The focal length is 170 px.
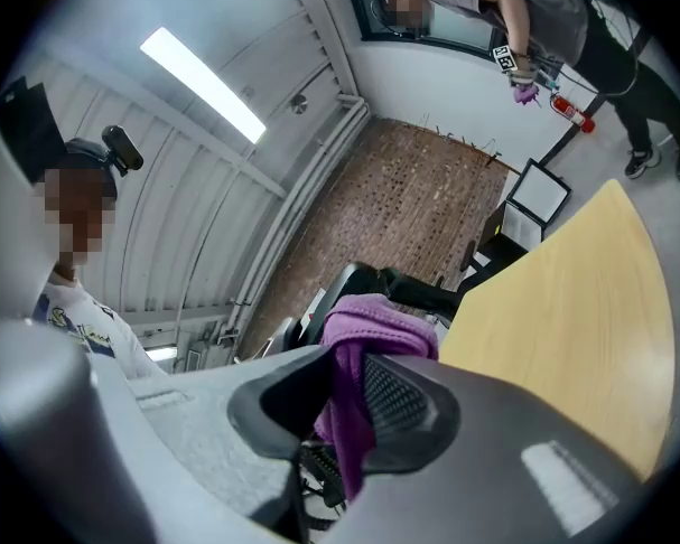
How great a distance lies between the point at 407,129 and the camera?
6.020ft

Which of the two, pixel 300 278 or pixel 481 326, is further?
pixel 300 278

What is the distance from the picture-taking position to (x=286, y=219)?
6.613ft

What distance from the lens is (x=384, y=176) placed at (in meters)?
1.92

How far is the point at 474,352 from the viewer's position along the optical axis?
1.099ft

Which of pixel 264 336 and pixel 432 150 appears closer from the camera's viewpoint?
pixel 432 150

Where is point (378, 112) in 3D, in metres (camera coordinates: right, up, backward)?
(0.554, 2.388, -1.927)

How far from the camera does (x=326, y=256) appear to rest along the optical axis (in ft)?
6.91

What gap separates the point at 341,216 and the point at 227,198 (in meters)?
1.34

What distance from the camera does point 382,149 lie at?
1950 mm

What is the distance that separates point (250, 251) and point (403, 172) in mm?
2295

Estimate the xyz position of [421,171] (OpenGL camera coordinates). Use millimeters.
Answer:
(998, 1229, -1768)

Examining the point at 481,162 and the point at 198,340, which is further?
the point at 198,340

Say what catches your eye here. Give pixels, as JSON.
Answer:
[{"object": "ceiling light strip", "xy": [201, 85]}]

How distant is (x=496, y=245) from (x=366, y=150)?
1.98 m

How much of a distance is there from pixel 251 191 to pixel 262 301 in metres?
1.52

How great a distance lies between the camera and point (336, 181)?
7.031ft

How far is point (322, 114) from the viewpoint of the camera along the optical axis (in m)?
1.80
